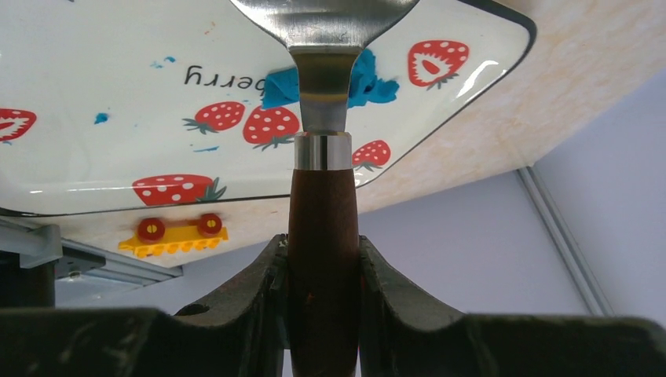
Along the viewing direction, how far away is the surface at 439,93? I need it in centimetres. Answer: That's 29.6 centimetres.
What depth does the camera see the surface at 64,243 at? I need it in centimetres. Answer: I'd say 36.0 centimetres.
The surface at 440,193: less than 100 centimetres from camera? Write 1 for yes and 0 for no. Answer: 1
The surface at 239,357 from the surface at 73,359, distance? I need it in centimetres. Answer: approx 2.7 centimetres
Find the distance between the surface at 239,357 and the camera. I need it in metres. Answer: About 0.054 metres from the camera.
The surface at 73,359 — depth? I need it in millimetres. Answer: It's about 31 millimetres away.
